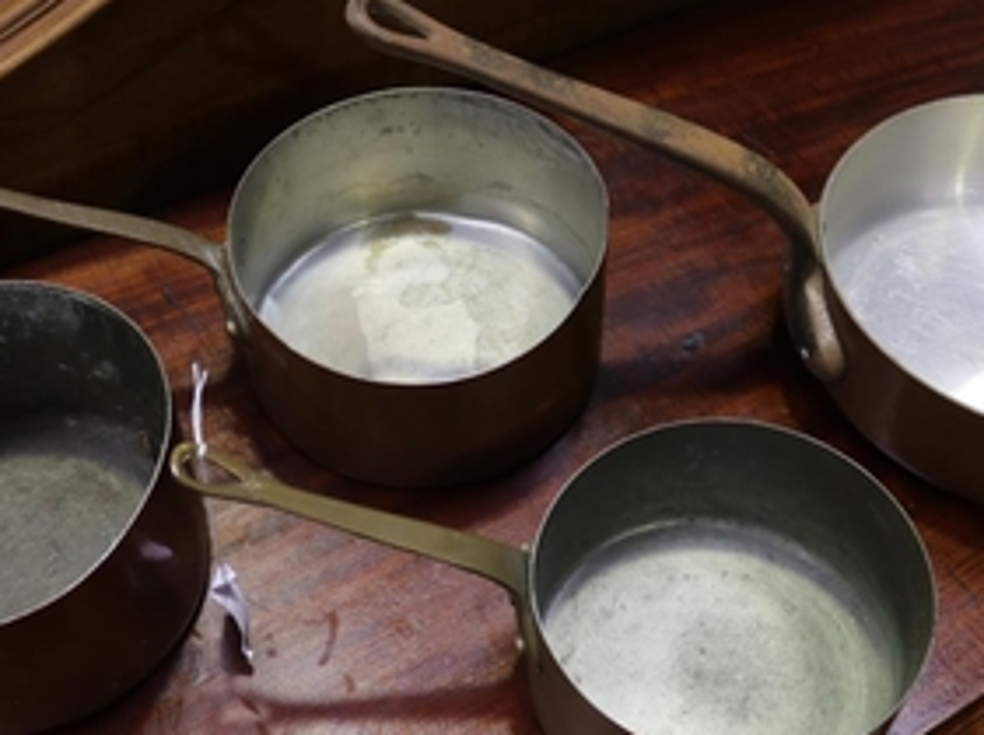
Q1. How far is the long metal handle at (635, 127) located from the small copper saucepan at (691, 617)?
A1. I get 20.5 centimetres.

